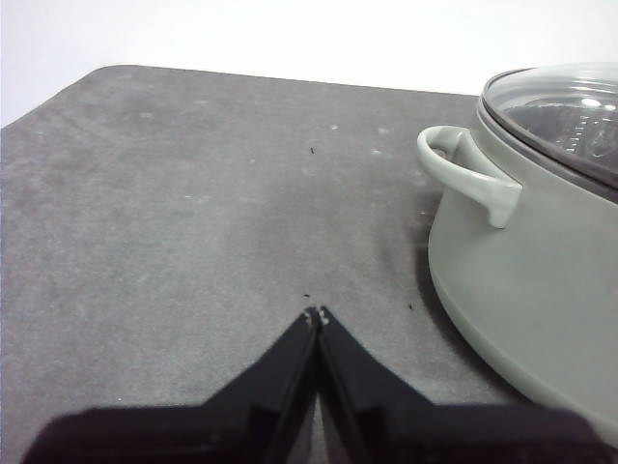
Work out how far the surface at (178,316) is from the camera's viewpoint. Answer in centimetres. Answer: About 28.2 cm.
Work out how far the steamer seen at (541,291) is from the camera's viewpoint. Answer in centimetres. Answer: About 20.5 cm.
Work out how far the surface at (111,82) is from the camera's viewpoint. Answer in centimetres. Answer: About 65.1 cm.
Work out how far the surface at (9,313) is from the camera's viewpoint. Answer in centimetres. Answer: About 27.3 cm.
Work out how far the surface at (333,363) is from the camera's viewpoint. Answer in centimetres. Answer: About 9.4 cm.
Work out how far the surface at (370,346) is from the camera's viewpoint. Answer in centimetres. Answer: About 27.5 cm.
